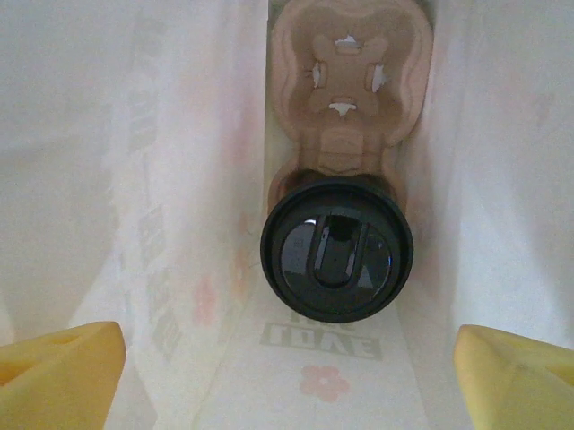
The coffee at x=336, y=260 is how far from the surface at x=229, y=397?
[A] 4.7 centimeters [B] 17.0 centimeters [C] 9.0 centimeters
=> [C] 9.0 centimeters
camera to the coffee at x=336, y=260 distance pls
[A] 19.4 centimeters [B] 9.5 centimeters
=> [A] 19.4 centimeters
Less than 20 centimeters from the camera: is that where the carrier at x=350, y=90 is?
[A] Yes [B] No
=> [B] No
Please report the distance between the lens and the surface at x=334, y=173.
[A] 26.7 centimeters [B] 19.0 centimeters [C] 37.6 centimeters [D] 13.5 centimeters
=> [A] 26.7 centimeters
